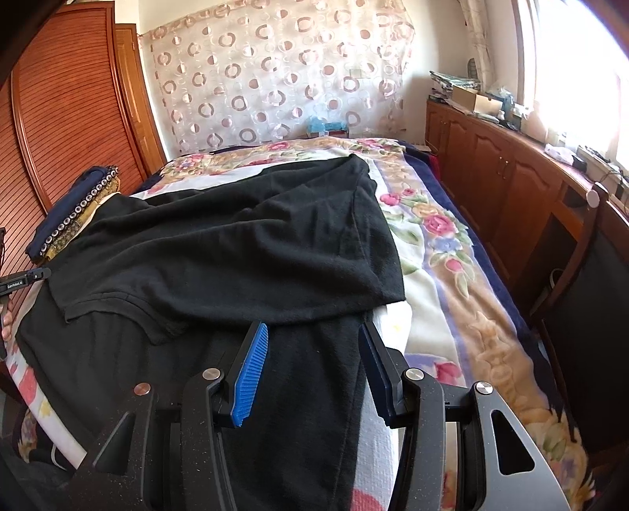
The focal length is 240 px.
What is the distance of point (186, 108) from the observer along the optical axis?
65.82 inches

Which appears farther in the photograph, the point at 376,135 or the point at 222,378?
the point at 376,135

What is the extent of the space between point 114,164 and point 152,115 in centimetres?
129.1

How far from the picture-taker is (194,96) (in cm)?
159.3

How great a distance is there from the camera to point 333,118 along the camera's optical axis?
1.815 metres

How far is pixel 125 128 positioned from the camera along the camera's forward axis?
0.882m

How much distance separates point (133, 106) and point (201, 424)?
1626 mm

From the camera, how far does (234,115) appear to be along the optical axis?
1775mm

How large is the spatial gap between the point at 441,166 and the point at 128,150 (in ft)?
7.216

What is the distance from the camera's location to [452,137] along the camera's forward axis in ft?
4.610

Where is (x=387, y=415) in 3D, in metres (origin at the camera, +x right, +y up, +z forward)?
(0.022, -0.044, 0.061)

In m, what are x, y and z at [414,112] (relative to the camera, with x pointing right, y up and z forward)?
(0.887, 1.366, 1.696)

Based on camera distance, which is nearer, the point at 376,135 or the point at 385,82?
the point at 385,82

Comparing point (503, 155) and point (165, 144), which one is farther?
point (165, 144)

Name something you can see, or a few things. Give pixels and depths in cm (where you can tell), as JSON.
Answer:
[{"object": "wooden cabinet", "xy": [511, 189], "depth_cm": 92.7}, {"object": "floral blanket", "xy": [452, 256]}]

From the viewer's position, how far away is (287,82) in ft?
5.202

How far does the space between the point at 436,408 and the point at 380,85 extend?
221.2cm

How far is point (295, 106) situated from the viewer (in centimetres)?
174.6
